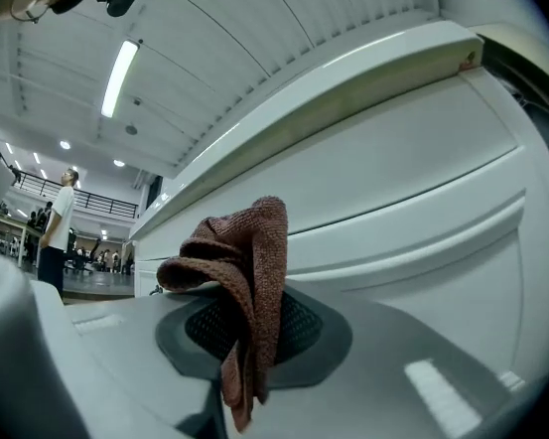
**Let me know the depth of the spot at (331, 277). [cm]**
10.9 centimeters.

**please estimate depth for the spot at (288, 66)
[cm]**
Approximately 142.7 centimeters.

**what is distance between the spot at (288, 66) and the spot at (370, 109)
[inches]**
They're about 92.8 inches apart.

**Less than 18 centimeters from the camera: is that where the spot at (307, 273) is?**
Yes.

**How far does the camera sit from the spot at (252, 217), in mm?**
80 millimeters, roughly.

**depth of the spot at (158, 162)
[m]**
Around 2.757 meters.

